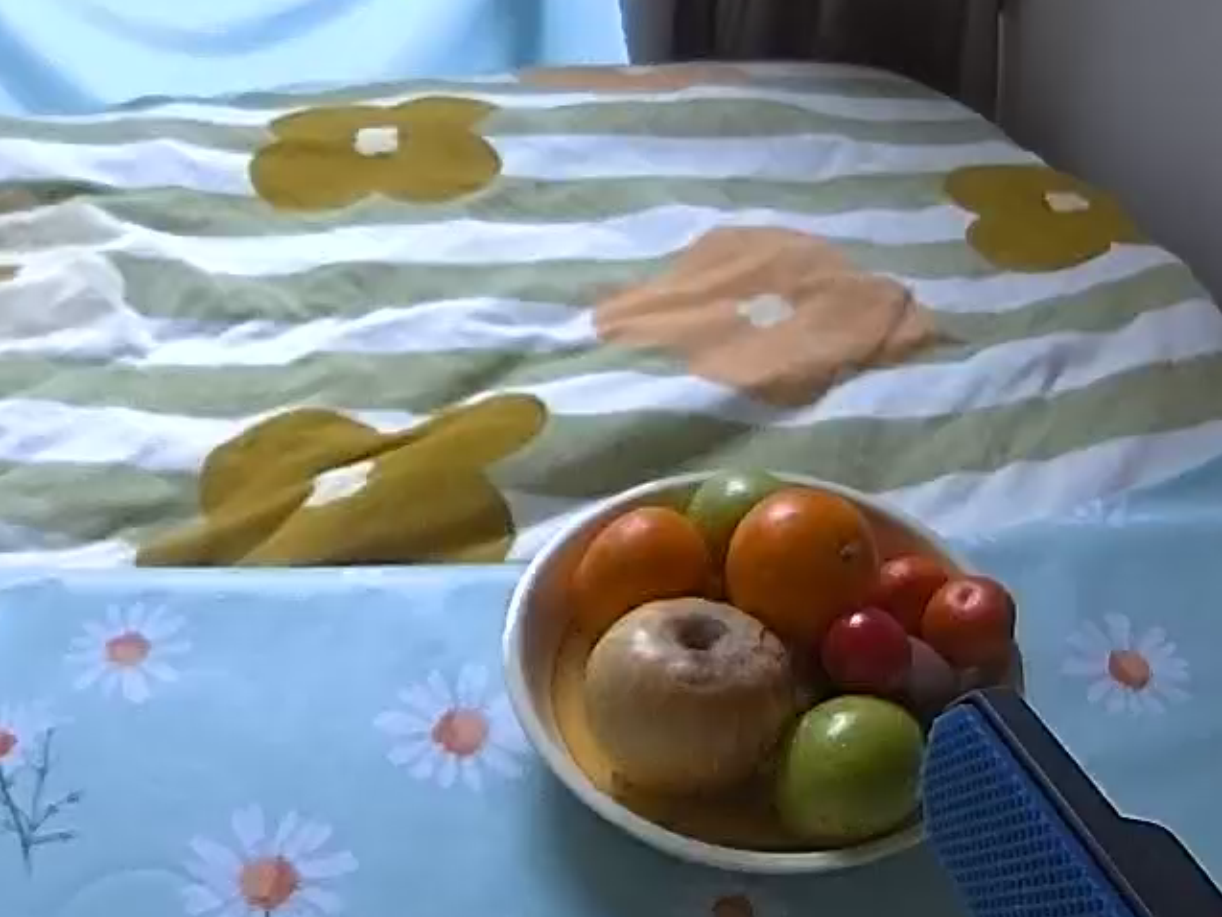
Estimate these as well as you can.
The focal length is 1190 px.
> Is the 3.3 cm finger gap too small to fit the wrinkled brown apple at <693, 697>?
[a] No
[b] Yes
[b] Yes
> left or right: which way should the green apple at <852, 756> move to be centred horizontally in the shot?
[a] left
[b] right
[a] left
